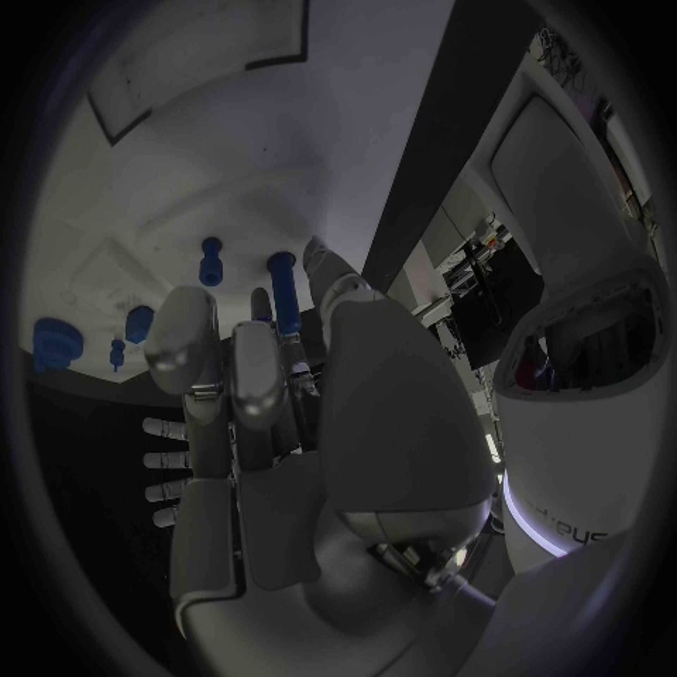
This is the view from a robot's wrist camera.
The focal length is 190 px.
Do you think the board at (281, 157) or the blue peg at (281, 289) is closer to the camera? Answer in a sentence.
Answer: Of the board at (281, 157) and the blue peg at (281, 289), the camera is closer to the board.
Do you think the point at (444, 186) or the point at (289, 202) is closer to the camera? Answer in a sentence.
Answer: Of the point at (444, 186) and the point at (289, 202), the camera is closer to the point at (289, 202).
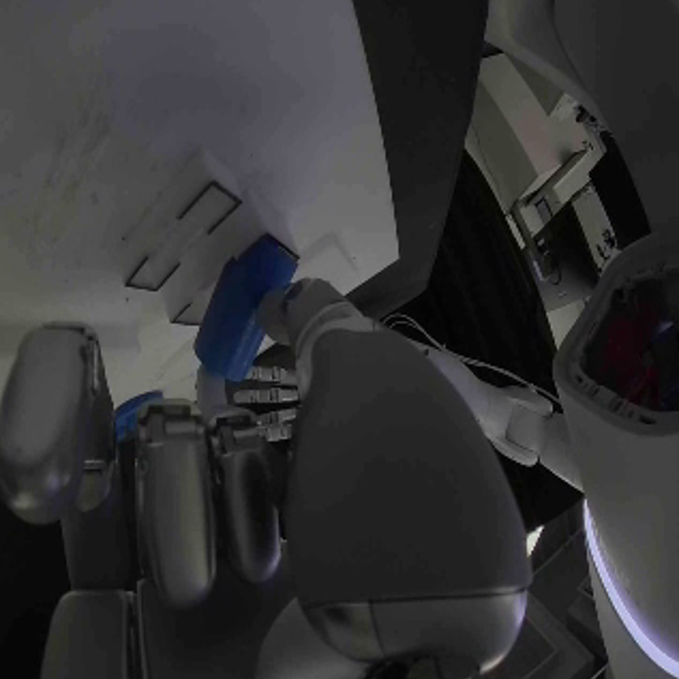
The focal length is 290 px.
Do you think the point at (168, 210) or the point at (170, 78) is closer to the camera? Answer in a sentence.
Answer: Of the point at (168, 210) and the point at (170, 78), the camera is closer to the point at (170, 78).
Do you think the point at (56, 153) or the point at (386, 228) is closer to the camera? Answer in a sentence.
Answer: Of the point at (56, 153) and the point at (386, 228), the camera is closer to the point at (56, 153).
